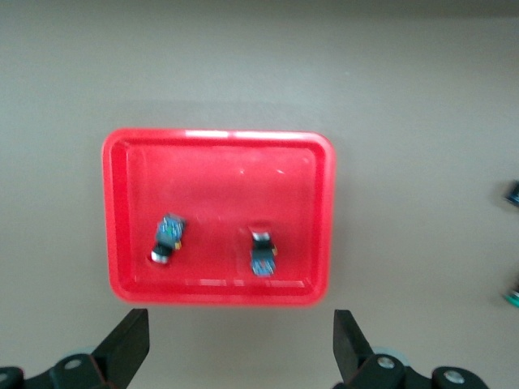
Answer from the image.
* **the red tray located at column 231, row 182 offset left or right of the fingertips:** 37 mm left
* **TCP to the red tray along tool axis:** 323 mm
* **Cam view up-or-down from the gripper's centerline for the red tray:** up
